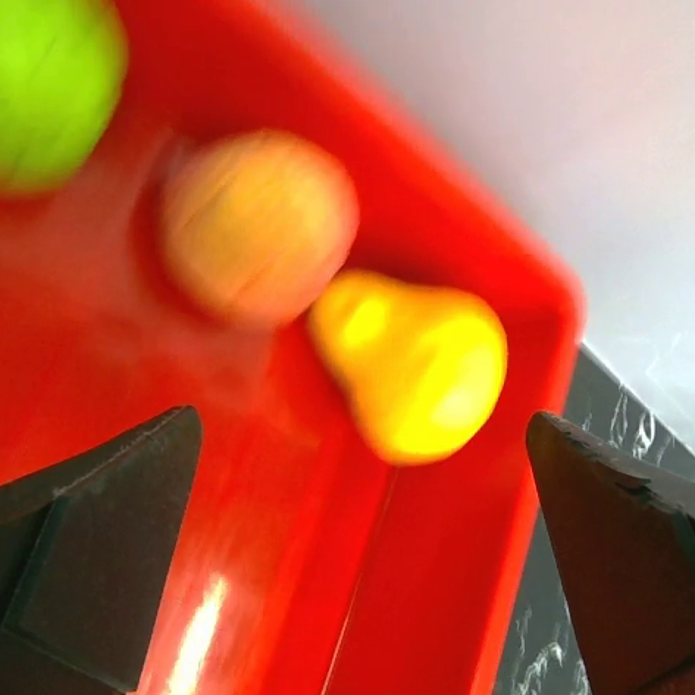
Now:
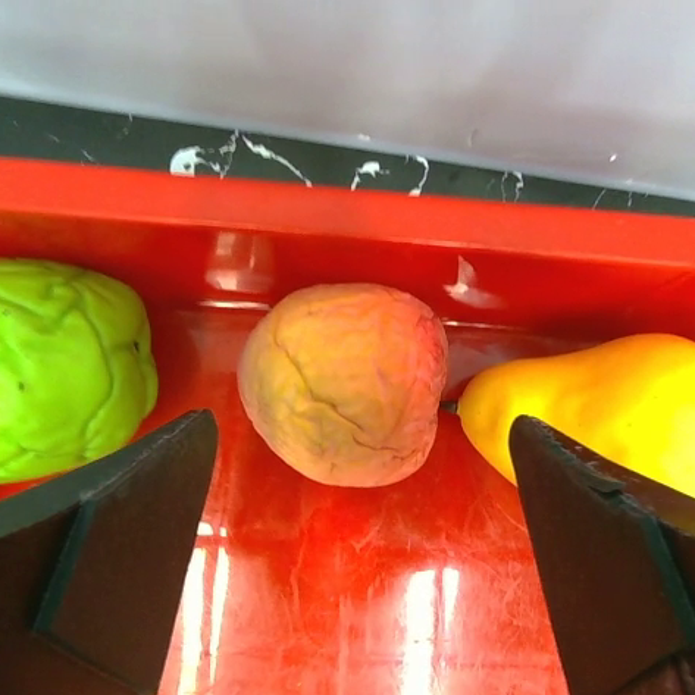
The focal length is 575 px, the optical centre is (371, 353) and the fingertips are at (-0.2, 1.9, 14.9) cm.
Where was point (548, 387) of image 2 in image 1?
[391, 300]
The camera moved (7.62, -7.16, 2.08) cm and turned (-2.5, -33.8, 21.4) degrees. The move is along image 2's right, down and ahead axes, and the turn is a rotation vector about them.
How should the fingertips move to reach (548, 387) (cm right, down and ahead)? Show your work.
Match in image 1: (391, 300)
Lens distortion: small
With the camera's turn undone = (391, 300) rotated by (2.5, 33.8, -21.4) degrees = (742, 182)
Shift in y = 182 - 387 = -205 px
Pixels from centre = 182 - 353 = -171 px
Depth = (focal length * move down - pixels from centre * move ahead) / shift = (575 * (-7.16) - (-171) * 2.08) / (-205) = (-4117 - (-355.68)) / (-205) = -3761.32 / (-205) = 18.3 cm
Right of the camera = (x - centre x) * depth / focal length = (548 - 371) * 18.3 / 575 = 5.6 cm
Down from the camera = (y - centre y) * depth / focal length = (387 - 353) * 18.3 / 575 = 1.1 cm
Offset = (right, down, depth) - fingertips = (5.6, 1.1, 18.3) - (-0.2, 1.9, 14.9) = (5.8, -0.8, 3.4) cm
Would the fingertips close on that exact spot? no
